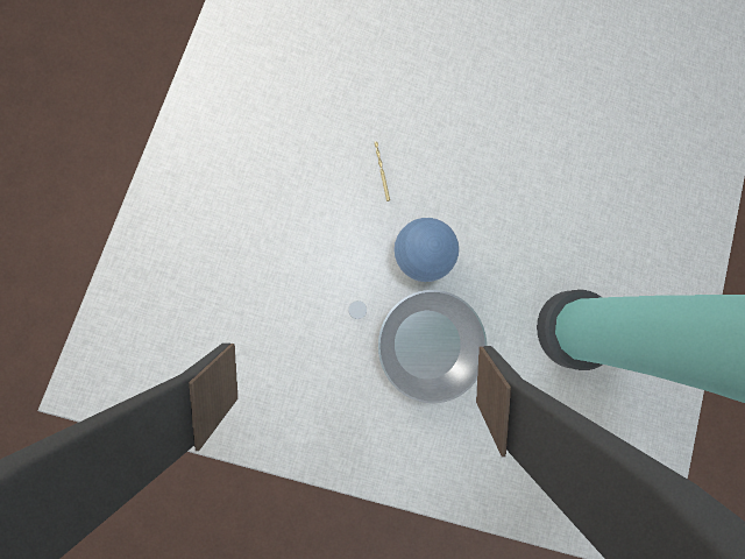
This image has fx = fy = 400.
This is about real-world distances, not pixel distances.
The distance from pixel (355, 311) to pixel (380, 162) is 16.9cm.
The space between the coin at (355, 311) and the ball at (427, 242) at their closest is 5.5cm.
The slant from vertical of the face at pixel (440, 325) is 90 deg.
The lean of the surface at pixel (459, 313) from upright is 43 deg.
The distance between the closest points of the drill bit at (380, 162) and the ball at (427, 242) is 4.2cm.
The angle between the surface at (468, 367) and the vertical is 42 deg.
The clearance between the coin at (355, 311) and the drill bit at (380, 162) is 11.6cm.
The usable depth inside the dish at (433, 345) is 2.3cm.
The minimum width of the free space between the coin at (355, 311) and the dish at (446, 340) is 2.7cm.
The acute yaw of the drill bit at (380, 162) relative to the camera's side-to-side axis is 78 deg.
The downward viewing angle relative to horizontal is 81 deg.
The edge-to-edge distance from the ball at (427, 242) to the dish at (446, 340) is 0.9cm.
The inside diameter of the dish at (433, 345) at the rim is 11.2cm.
